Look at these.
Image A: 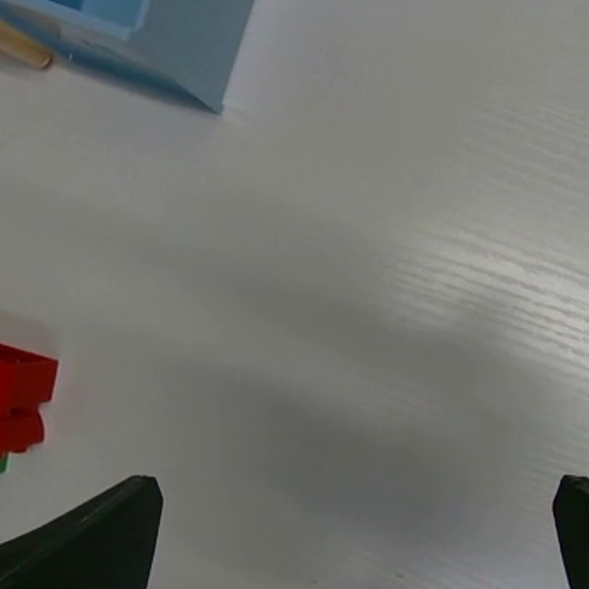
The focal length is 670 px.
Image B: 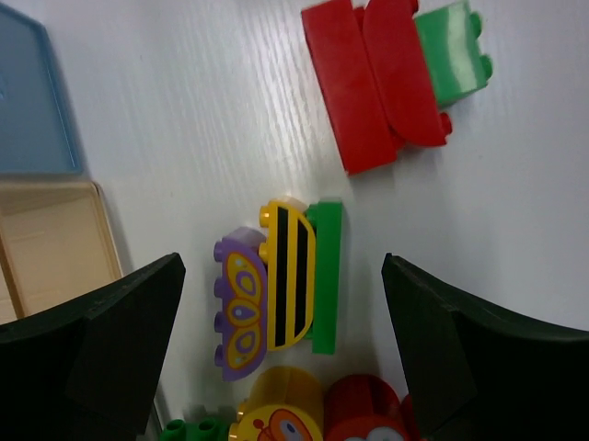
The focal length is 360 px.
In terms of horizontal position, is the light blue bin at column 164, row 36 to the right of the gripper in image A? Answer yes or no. No
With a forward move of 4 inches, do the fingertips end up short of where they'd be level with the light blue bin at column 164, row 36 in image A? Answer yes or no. Yes
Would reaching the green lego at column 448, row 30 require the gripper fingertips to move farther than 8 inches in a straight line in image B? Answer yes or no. No
